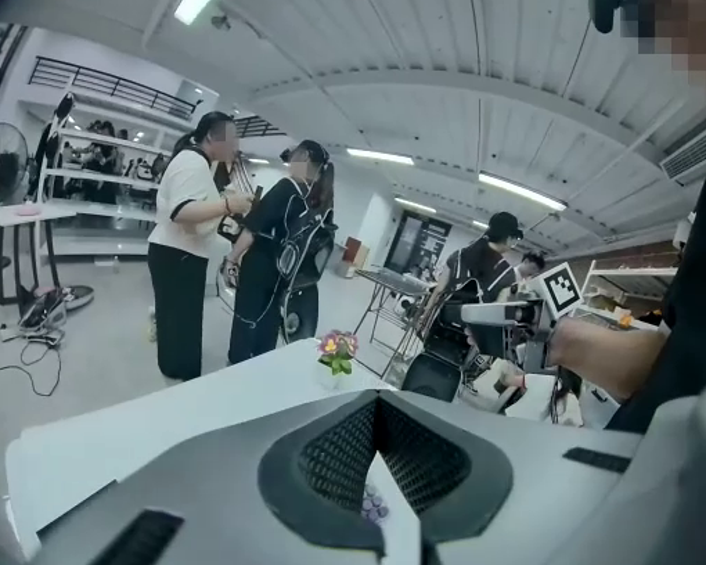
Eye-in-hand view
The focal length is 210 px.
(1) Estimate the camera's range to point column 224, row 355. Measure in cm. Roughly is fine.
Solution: 157 cm.
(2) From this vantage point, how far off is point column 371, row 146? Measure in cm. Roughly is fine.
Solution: 372 cm.
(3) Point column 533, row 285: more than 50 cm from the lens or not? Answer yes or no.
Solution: No.
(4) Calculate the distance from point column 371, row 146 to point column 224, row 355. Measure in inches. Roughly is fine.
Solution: 165 in.
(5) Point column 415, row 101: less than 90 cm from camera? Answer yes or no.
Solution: No.
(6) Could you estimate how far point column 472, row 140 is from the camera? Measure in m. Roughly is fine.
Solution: 2.25 m.
